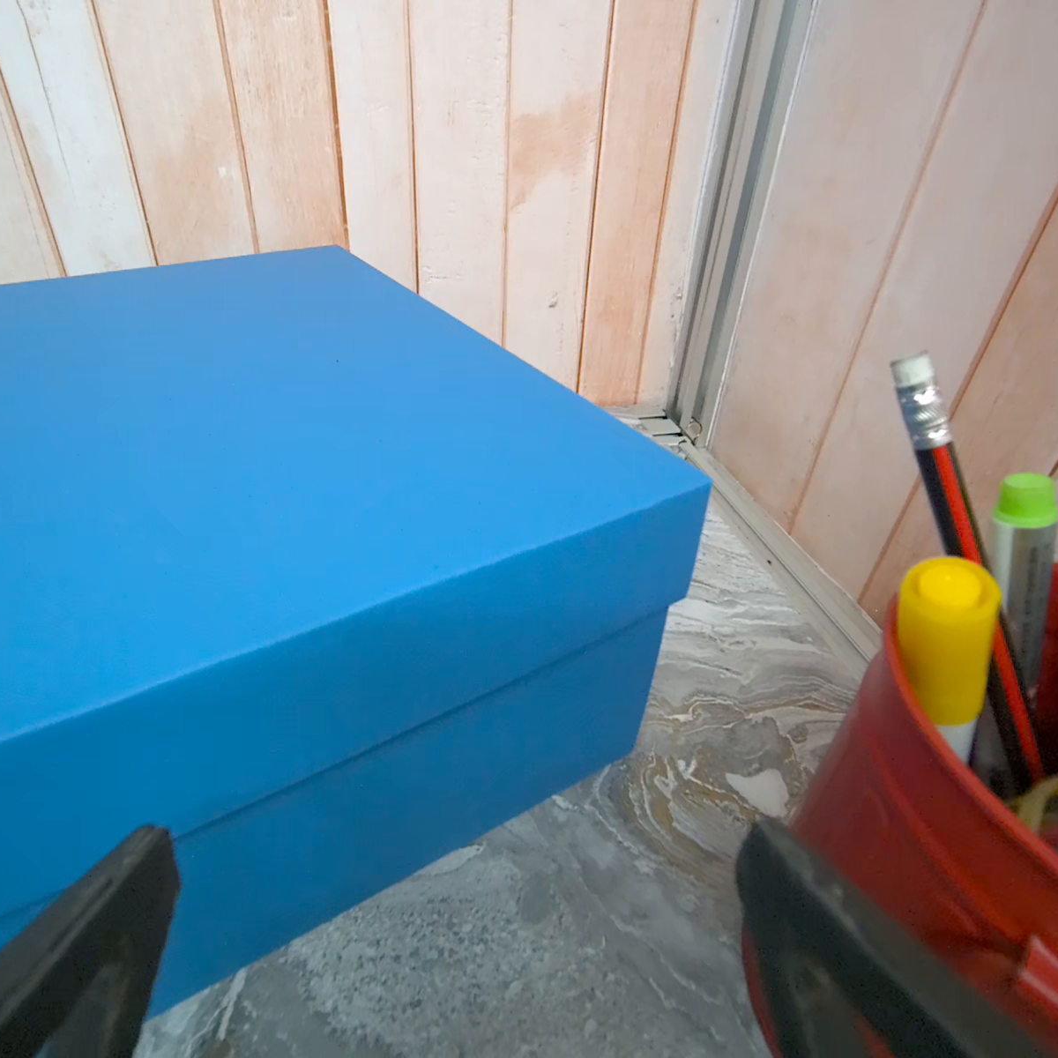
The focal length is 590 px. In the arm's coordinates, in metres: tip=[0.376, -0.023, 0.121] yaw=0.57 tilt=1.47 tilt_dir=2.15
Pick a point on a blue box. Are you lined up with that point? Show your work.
Blue box: at (187, 548)
Spot straight below the gripper: (467, 858)
Gap right in the image ≈ -0.067 m
Gap up in the image ≈ 0.063 m
Image right, in the arm's axes = (cos(yaw), sin(yaw)) = (cos(0.57), sin(0.57)) = (0.842, 0.540)
Image up, in the arm's axes = (-sin(yaw), cos(yaw)) = (-0.540, 0.842)
Move = gap right · image right + gap up · image up = -0.067 · (0.842, 0.540) + 0.063 · (-0.540, 0.842) = (-0.090, 0.017) m
Target = tip + move = (0.376, -0.023) + (-0.090, 0.017) = (0.286, -0.006) m
Length of the move = √((-0.090)² + 0.017²) = 0.092 m
Lined up (within 0.02 m)? 0.092 ≥ 0.02, so no
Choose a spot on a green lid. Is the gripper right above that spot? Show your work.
Green lid: at (1027, 509)
Spot straight below the gripper: (467, 858)
Gap right in the image ≈ 0.123 m
Gap up in the image ≈ 0.058 m
Image right, in the arm's axes = (cos(yaw), sin(yaw)) = (cos(0.57), sin(0.57)) = (0.842, 0.540)
Image up, in the arm's axes = (-sin(yaw), cos(yaw)) = (-0.540, 0.842)
Move = gap right · image right + gap up · image up = 0.123 · (0.842, 0.540) + 0.058 · (-0.540, 0.842) = (0.072, 0.115) m
Target = tip + move = (0.376, -0.023) + (0.072, 0.115) = (0.448, 0.092) m
Length of the move = √(0.072² + 0.115²) = 0.136 m
Lined up (within 0.02 m)? 0.136 ≥ 0.02, so no
